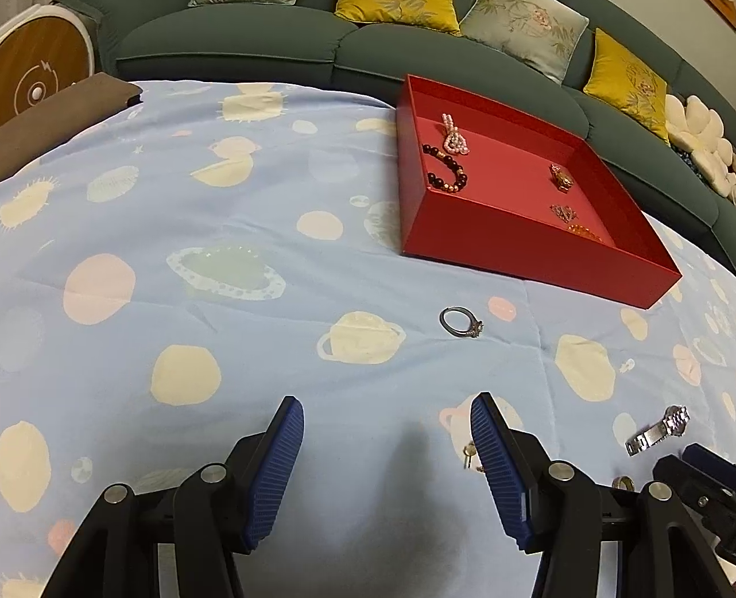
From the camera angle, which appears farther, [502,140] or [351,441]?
[502,140]

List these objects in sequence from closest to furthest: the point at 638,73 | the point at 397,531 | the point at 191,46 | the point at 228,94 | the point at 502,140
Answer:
the point at 397,531
the point at 228,94
the point at 502,140
the point at 191,46
the point at 638,73

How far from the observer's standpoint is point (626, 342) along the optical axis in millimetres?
217

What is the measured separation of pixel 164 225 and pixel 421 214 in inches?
6.22

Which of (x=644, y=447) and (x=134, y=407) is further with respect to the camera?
(x=644, y=447)

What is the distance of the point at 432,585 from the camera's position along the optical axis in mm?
108

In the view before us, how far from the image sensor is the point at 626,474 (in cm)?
15.1

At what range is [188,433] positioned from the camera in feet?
0.421

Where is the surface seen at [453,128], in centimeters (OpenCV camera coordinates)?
(8.6, -17.8, 33.3)

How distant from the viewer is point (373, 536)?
0.119m

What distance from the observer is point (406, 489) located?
0.134 m

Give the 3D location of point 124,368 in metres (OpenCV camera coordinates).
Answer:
(-0.116, 0.031, 0.138)

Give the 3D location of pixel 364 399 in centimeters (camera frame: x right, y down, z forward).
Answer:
(-0.2, 4.5, 15.7)

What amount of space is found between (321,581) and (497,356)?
0.145 m

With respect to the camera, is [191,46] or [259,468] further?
[191,46]

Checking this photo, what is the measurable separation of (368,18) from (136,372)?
117.2 cm

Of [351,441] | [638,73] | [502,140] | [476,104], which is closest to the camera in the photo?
[351,441]

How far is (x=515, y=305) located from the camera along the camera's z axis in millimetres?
214

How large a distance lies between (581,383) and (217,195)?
0.851ft

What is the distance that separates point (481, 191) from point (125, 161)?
0.310 metres

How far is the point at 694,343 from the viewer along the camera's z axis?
0.795ft

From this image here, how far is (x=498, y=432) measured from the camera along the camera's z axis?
9.3 cm

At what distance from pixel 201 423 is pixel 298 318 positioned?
0.233ft
